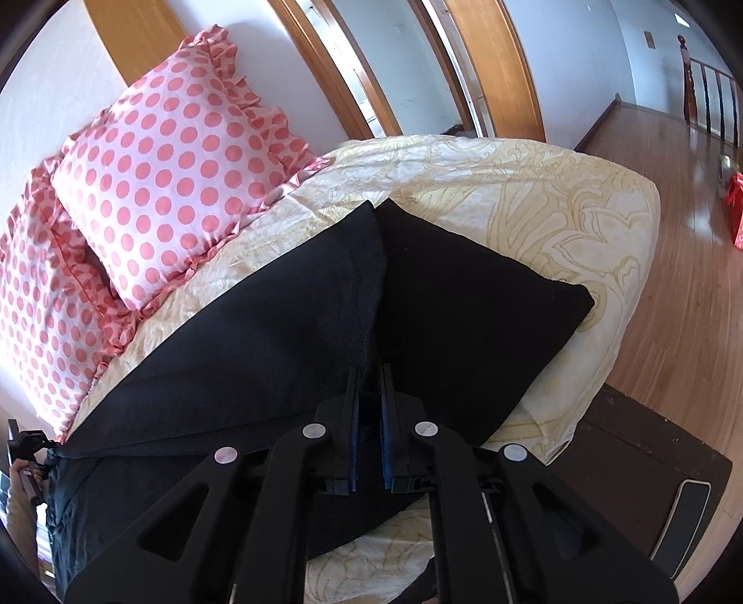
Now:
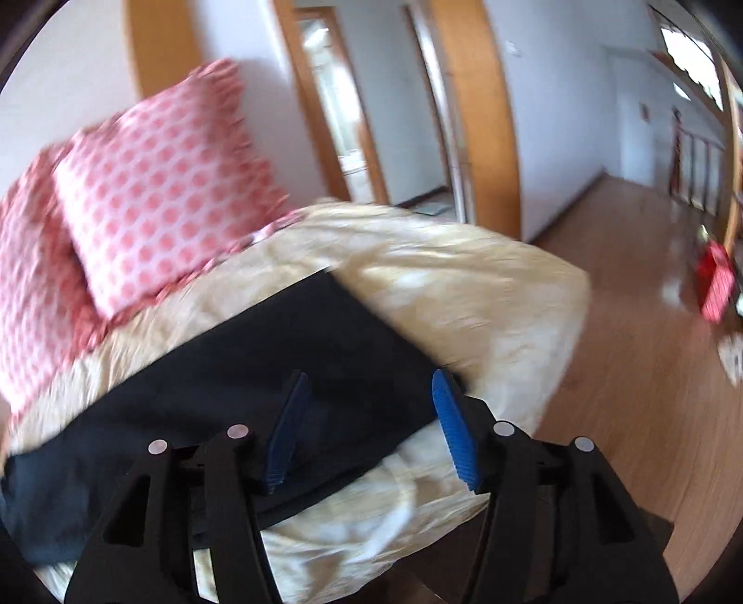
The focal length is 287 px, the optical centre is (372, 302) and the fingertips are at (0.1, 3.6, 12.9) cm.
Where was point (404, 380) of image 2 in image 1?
[515, 302]
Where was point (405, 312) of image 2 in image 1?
[485, 231]
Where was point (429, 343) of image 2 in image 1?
[529, 259]
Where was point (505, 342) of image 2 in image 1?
[609, 254]
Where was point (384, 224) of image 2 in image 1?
[429, 149]
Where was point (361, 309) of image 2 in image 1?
[434, 233]
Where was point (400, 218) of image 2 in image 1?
[444, 141]
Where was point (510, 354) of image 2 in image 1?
[619, 266]
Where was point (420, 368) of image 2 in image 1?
[531, 287]
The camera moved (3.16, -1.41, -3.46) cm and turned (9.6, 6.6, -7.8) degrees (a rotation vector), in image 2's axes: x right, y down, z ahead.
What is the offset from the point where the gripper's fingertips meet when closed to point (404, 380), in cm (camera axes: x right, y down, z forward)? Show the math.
In image 1: (515, 302)
Lens distortion: too large to triangulate
Depth ≈ 15.9 cm
Right of the camera = (x - centre x) × depth / focal length = (404 - 372) × 15.9 / 287 = 1.8 cm
Down from the camera = (y - centre y) × depth / focal length = (380 - 302) × 15.9 / 287 = 4.3 cm
From the fingertips = (right, down, depth) - fingertips = (1.8, 4.3, 15.9) - (0.1, 3.6, 12.9) = (1.7, 0.7, 3.0) cm
Would the fingertips close on that exact spot? no
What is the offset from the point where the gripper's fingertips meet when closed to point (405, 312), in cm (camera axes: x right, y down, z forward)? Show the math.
In image 1: (485, 231)
Lens distortion: too large to triangulate
Depth ≈ 21.2 cm
Right of the camera = (x - centre x) × depth / focal length = (405 - 372) × 21.2 / 287 = 2.4 cm
Down from the camera = (y - centre y) × depth / focal length = (312 - 302) × 21.2 / 287 = 0.7 cm
From the fingertips = (right, down, depth) - fingertips = (2.4, 0.7, 21.2) - (0.1, 3.6, 12.9) = (2.3, -2.9, 8.3) cm
Would the fingertips close on that exact spot? no
